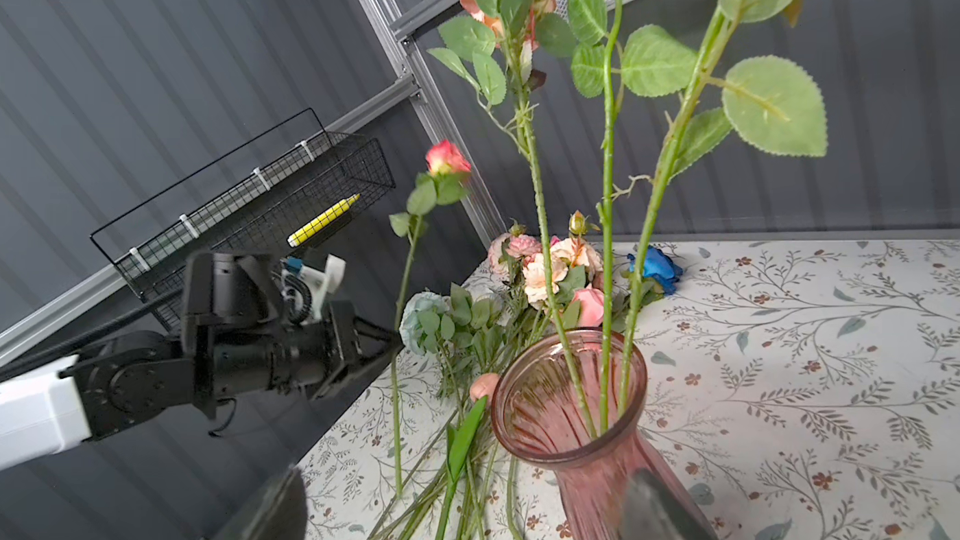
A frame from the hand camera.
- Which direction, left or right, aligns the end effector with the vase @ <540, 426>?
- Right for the vase @ <540, 426>.
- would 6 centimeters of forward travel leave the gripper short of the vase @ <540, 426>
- yes
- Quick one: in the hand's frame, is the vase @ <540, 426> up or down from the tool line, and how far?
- It's 15.9 centimeters down.
